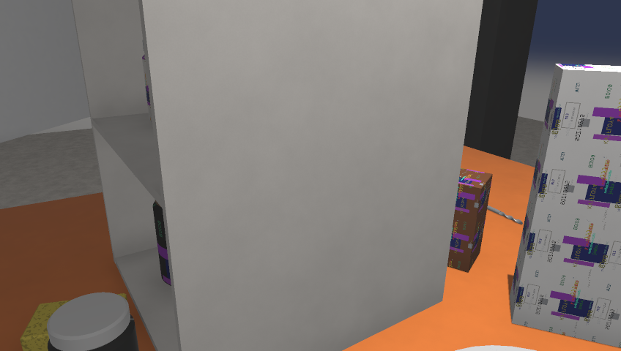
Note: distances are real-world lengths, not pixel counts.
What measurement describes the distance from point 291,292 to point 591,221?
305mm

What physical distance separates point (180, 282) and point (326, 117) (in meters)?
0.17

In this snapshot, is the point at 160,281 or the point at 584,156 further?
the point at 160,281

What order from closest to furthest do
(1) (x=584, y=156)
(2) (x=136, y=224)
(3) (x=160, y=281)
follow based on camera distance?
(1) (x=584, y=156) < (3) (x=160, y=281) < (2) (x=136, y=224)

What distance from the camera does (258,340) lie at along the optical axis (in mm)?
383

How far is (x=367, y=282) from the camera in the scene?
0.44 m

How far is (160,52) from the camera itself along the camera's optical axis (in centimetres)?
26.7

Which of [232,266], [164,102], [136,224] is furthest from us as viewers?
[136,224]

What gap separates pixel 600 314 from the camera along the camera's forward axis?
0.46 metres

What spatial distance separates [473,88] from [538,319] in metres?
1.97

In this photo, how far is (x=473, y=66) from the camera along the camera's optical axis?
1.436 feet

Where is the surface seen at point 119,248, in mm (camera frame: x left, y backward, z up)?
(266, -603, -101)

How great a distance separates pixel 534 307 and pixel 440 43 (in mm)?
307

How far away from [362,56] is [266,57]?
0.09m

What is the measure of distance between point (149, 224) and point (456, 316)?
42.5 centimetres

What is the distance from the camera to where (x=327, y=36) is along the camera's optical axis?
13.05 inches

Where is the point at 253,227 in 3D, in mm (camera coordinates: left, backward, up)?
(45, -344, -41)

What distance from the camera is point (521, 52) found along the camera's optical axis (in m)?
2.22

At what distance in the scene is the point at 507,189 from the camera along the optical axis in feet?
2.91

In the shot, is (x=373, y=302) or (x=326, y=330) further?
(x=373, y=302)

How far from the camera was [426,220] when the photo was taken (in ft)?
1.54

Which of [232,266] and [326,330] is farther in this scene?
[326,330]

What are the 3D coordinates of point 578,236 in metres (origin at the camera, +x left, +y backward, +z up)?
(-0.271, -0.440, -0.062)
